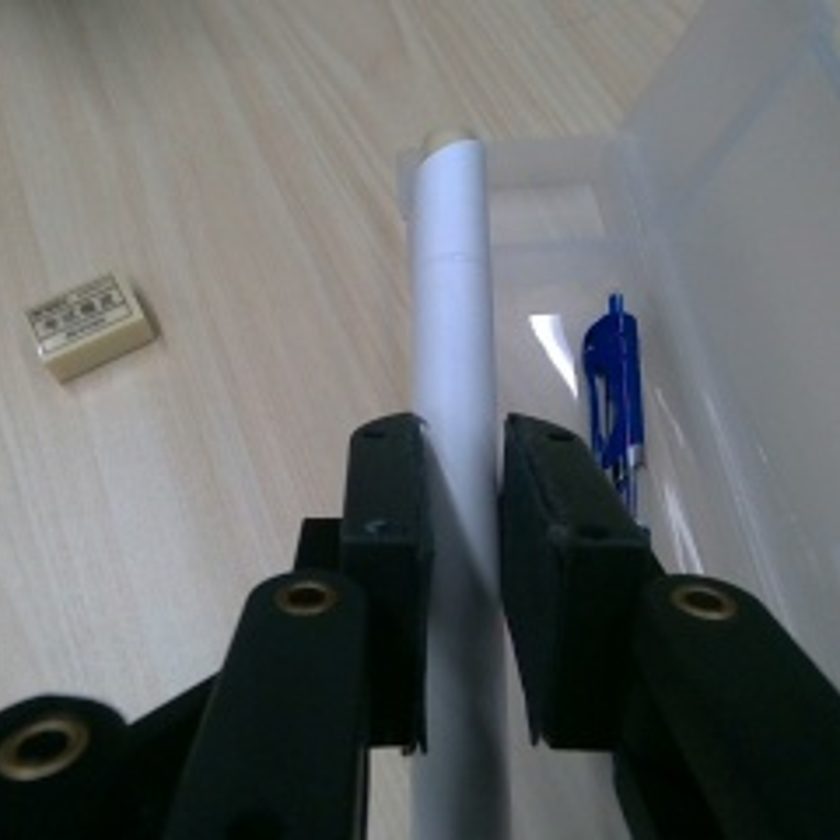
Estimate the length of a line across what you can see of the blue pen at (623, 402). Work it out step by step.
Physical size ≈ 1.5 cm
Opposite edges: (588, 404), (643, 401)
Size in the image = √((643 - 588)² + (404 - 401)²) = 55 px
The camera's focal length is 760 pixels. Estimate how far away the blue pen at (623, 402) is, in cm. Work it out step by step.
Distance from the camera = focal length × physical size / size in the image = 760 × 1.5 / 55 = 20.7 cm
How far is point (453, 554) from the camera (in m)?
0.091
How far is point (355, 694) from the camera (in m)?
0.057
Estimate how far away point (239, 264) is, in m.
0.250
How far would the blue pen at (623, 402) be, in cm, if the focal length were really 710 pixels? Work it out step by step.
Distance from the camera = focal length × physical size / size in the image = 710 × 1.5 / 55 = 19.4 cm
